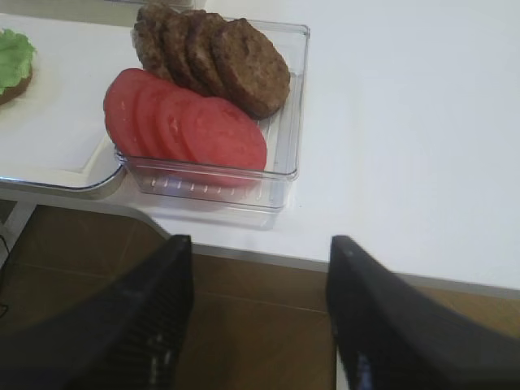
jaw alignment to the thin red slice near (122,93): 10.1 centimetres to the left and 2.1 centimetres up
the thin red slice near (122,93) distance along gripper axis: 19.0 centimetres
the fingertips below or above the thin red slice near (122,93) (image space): below
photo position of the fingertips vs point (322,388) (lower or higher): higher
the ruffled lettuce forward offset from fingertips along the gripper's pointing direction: 30.2 centimetres
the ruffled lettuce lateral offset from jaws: 23.4 centimetres to the left
